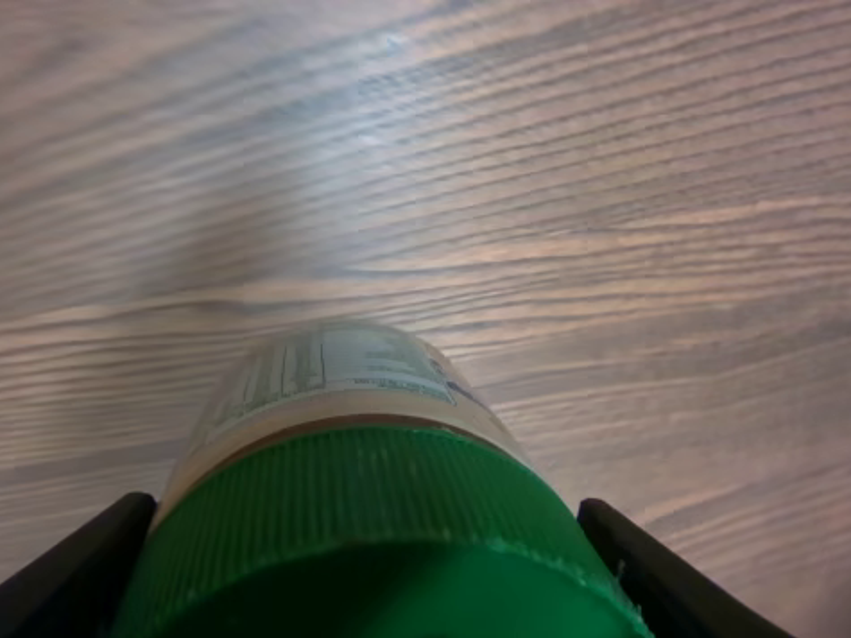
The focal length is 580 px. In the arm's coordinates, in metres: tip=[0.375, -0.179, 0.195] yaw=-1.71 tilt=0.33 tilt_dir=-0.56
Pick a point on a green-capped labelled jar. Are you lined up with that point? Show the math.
Green-capped labelled jar: at (355, 527)
Spot straight below the gripper: (303, 329)
Gap right in the image ≈ -0.004 m
Gap up in the image ≈ 0.019 m (measured in the arm's xy plane; from this camera angle, the point appears below the landing spot)
Image right, in the arm's axes = (cos(yaw), sin(yaw)) = (cos(-1.71), sin(-1.71)) = (-0.139, -0.990)
Image up, in the arm's axes = (-sin(yaw), cos(yaw)) = (0.990, -0.139)
Move = gap right × image right + gap up × image up = -0.004 × (-0.139, -0.990) + 0.019 × (0.990, -0.139) = (0.019, 0.001) m
Goal = tip + move = (0.375, -0.179) + (0.019, 0.001) = (0.394, -0.178) m
Length of the move = √(0.019² + 0.001²) = 0.019 m
Lined up (within 0.02 m)? 0.019 < 0.02, so yes
